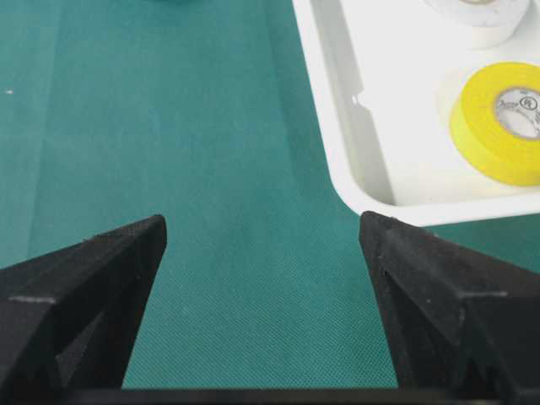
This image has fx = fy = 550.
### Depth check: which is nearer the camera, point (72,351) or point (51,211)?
Point (72,351).

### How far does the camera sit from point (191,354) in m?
Depth: 0.261 metres.

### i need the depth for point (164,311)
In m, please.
Close to 0.271 metres.

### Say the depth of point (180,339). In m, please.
Roughly 0.265 metres from the viewpoint.

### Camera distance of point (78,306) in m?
Roughly 0.101 metres.

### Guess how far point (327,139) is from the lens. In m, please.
Estimated at 0.272 metres.

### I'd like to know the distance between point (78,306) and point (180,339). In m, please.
About 0.170 metres, straight-line.

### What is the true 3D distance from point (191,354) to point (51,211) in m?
That's roughly 0.110 metres.

